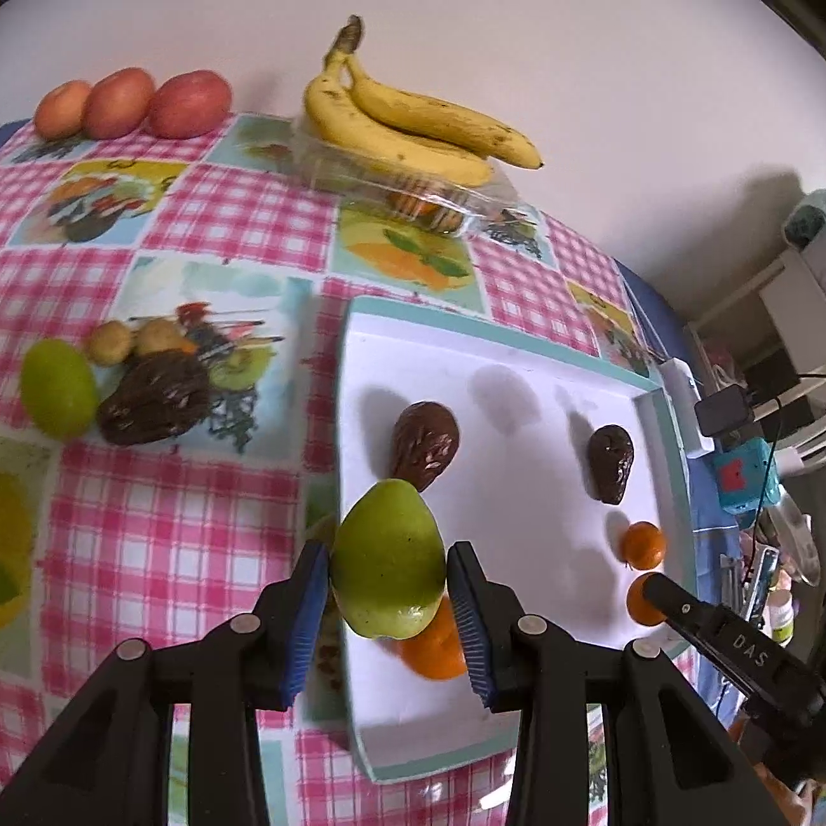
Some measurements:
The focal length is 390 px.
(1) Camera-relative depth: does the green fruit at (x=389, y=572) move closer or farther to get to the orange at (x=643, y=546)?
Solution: Farther
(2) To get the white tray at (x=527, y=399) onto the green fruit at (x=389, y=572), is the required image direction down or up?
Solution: Down
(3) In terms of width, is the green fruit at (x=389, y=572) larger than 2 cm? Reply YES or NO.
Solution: YES
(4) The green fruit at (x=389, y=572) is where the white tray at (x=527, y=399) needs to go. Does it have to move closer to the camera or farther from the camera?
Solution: Closer
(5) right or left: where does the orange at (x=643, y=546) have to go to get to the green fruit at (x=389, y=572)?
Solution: Left
